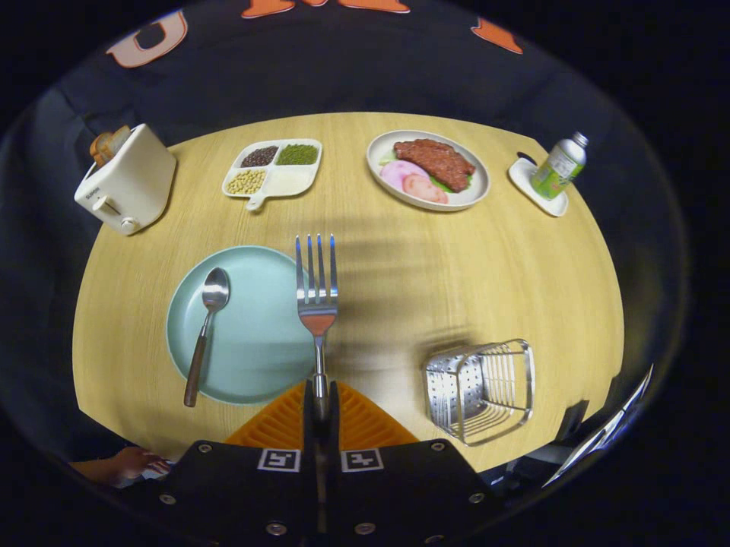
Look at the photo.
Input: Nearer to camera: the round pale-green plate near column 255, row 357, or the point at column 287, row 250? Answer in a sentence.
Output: Of the point at column 287, row 250 and the round pale-green plate near column 255, row 357, the one nearer the lens is the round pale-green plate near column 255, row 357.
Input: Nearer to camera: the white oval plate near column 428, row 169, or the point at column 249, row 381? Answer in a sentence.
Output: Of the point at column 249, row 381 and the white oval plate near column 428, row 169, the one nearer the lens is the point at column 249, row 381.
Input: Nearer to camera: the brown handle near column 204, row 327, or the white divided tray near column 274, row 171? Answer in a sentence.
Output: Of the white divided tray near column 274, row 171 and the brown handle near column 204, row 327, the one nearer the lens is the brown handle.
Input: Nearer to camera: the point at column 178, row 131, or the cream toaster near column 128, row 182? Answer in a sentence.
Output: Of the cream toaster near column 128, row 182 and the point at column 178, row 131, the one nearer the lens is the cream toaster near column 128, row 182.
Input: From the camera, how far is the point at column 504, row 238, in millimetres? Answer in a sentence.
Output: The distance between the lens and the point at column 504, row 238 is 328 millimetres.
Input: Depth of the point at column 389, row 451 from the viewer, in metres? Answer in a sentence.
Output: Seen from the camera, the point at column 389, row 451 lies at a depth of 0.063 metres.
